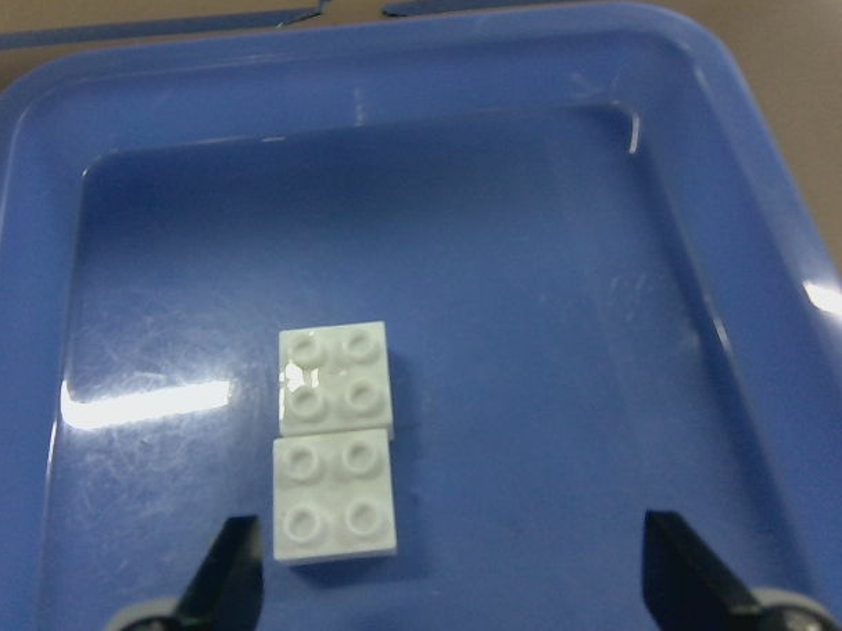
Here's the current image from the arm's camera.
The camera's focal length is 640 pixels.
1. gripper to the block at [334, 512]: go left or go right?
Left
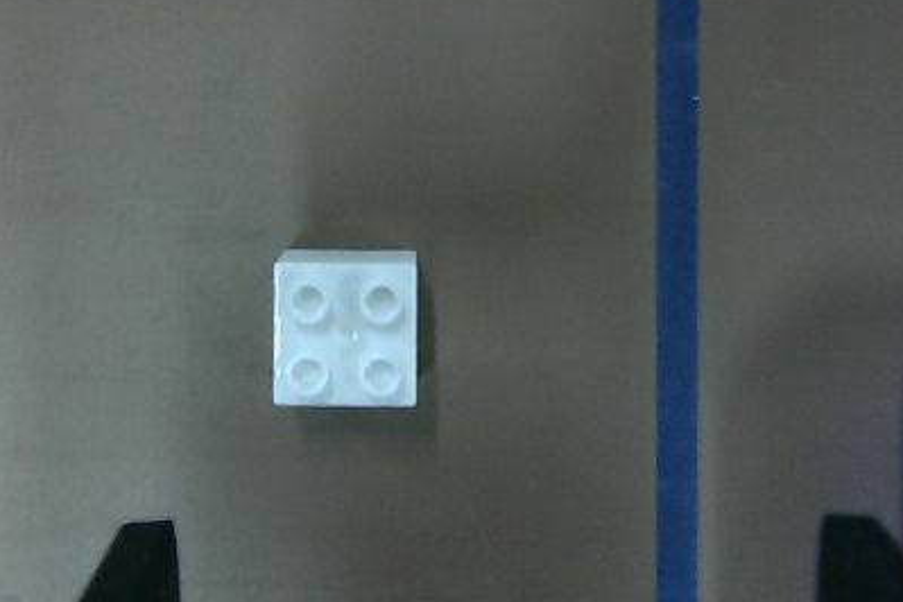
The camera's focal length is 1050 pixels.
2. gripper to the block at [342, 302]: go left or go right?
Left
